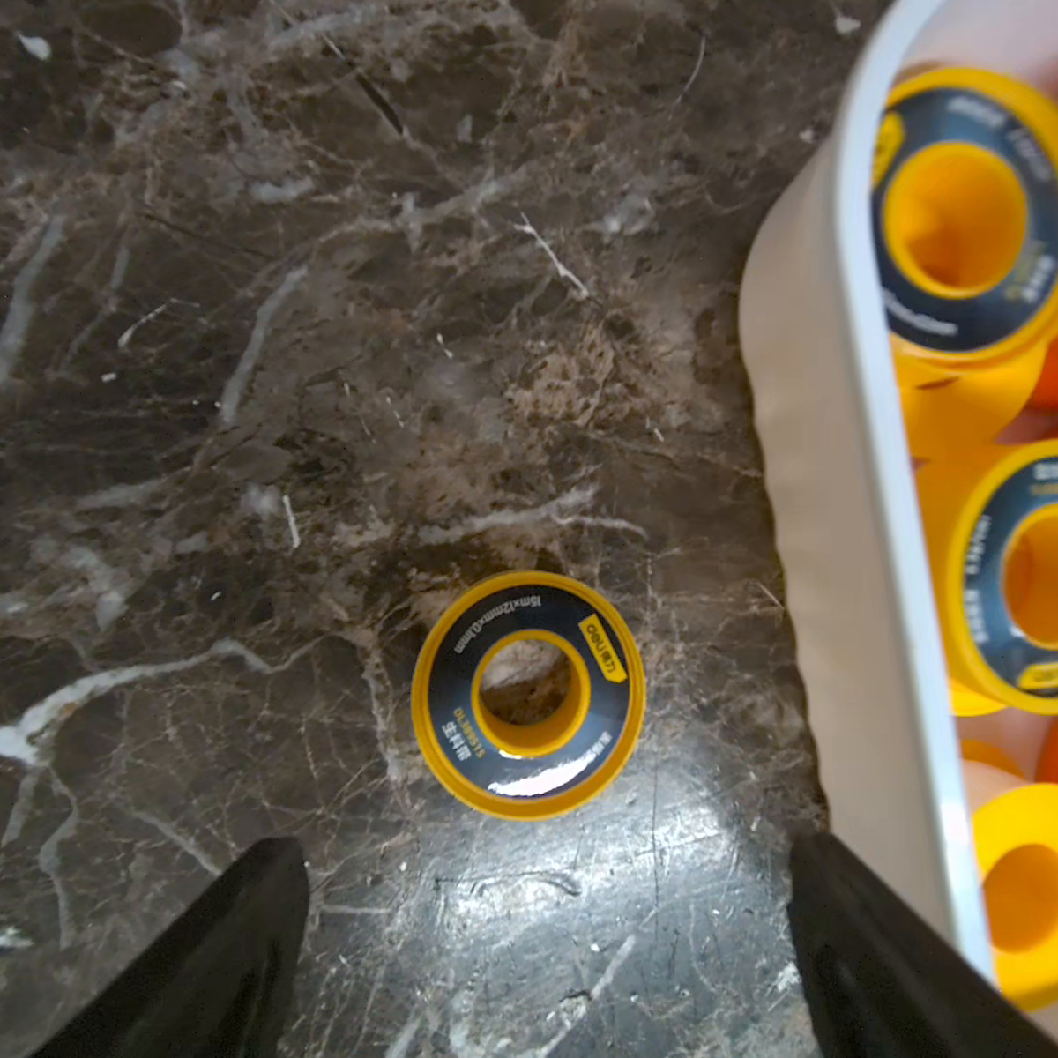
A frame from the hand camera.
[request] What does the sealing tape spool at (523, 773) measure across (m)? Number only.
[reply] 0.056
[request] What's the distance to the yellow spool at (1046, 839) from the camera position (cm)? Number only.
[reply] 14.8
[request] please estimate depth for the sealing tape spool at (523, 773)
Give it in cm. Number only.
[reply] 14.3
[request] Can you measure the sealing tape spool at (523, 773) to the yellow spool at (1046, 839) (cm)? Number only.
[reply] 13.2
